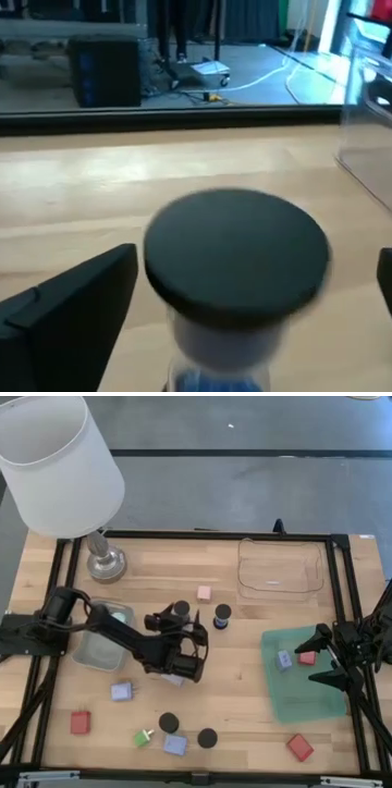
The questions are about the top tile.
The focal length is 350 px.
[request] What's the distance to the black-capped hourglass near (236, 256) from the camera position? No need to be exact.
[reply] about 8 cm
